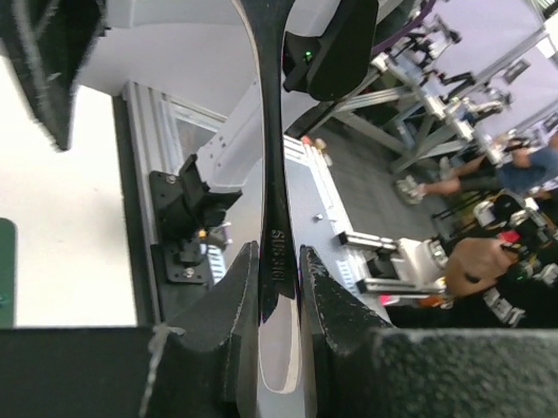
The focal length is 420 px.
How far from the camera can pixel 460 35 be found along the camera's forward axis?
3449mm

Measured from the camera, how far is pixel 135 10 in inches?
10.92

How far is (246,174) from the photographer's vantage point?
0.55 meters

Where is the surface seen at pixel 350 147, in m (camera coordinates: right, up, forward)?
(0.594, 0.514, 3.434)

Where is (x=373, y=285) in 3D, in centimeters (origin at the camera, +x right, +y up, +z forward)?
(21.8, -17.6, 95.2)

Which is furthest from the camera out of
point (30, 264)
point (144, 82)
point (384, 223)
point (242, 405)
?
point (384, 223)

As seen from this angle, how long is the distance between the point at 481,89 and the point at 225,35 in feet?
11.34

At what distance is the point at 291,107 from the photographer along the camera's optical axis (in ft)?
1.45

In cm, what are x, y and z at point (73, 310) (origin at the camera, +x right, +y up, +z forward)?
(-23.9, -11.8, 48.4)

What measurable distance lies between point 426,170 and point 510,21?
1448 millimetres

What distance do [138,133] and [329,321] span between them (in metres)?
0.70

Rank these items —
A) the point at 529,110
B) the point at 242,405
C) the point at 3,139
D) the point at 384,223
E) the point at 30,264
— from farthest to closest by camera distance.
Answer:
the point at 529,110 > the point at 384,223 > the point at 3,139 > the point at 30,264 > the point at 242,405

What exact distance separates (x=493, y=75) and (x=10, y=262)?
3.93m

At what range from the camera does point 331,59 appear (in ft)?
1.25

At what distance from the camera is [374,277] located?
101.3 cm

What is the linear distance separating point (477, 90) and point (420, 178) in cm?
94.3

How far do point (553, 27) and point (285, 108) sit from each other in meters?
4.38

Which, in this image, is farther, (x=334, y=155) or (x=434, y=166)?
(x=434, y=166)

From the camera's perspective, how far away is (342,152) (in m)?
3.25

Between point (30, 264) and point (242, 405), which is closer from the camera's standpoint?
point (242, 405)

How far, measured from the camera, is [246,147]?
1.614ft

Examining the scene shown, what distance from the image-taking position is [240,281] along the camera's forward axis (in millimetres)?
106

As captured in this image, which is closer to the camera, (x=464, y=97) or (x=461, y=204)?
(x=464, y=97)
